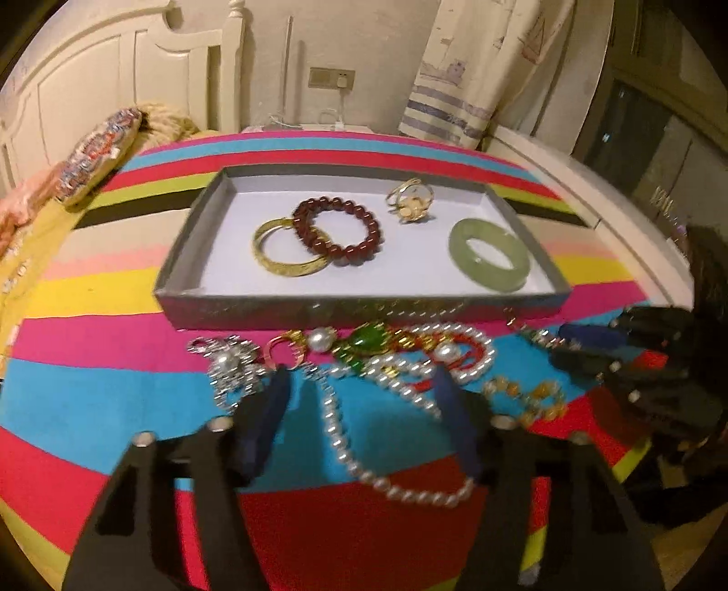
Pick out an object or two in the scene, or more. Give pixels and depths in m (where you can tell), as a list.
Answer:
- gold bangle (284, 255)
- silver ornament (232, 364): 0.129 m
- grey tray (364, 314): 0.156 m
- green jade bangle (488, 252)
- dark red bead bracelet (339, 232)
- pearl necklace (343, 456)

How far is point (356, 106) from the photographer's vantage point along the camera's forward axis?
942 mm

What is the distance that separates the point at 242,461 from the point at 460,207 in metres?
0.31

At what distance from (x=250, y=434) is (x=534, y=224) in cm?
38.8

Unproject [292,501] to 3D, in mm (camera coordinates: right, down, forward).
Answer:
(-32, 91, 100)

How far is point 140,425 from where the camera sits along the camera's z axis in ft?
0.34

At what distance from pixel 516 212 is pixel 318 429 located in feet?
1.19

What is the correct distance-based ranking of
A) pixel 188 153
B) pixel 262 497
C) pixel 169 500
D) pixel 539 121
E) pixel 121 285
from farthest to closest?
pixel 539 121 > pixel 188 153 > pixel 121 285 > pixel 262 497 > pixel 169 500

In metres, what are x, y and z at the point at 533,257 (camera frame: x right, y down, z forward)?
(0.159, -0.039, 0.226)

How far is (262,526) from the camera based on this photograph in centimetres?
8.8

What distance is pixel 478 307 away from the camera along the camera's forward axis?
0.17m

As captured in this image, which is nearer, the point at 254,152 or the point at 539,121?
the point at 254,152

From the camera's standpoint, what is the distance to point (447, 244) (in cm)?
23.2

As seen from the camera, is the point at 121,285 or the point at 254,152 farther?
the point at 254,152

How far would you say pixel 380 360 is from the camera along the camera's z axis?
5.72 inches

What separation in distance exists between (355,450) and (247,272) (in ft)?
0.44

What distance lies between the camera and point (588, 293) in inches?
9.52

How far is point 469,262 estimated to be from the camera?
0.670ft
